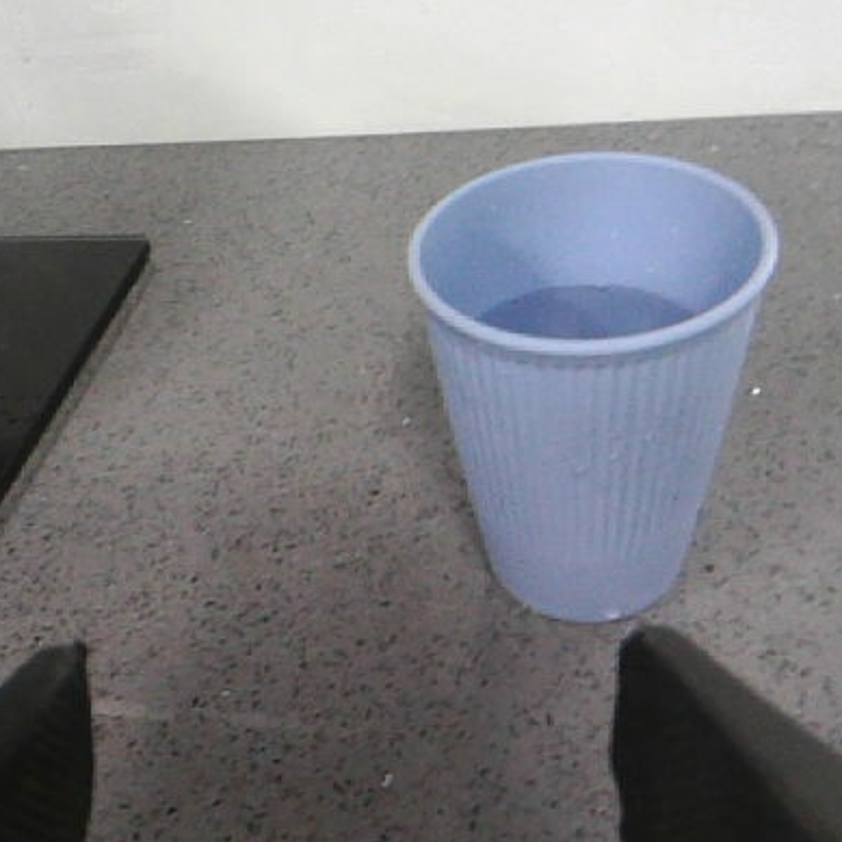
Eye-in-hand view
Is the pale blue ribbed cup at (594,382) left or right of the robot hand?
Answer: Right
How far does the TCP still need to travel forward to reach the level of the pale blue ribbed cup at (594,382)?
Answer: ~11.1 cm
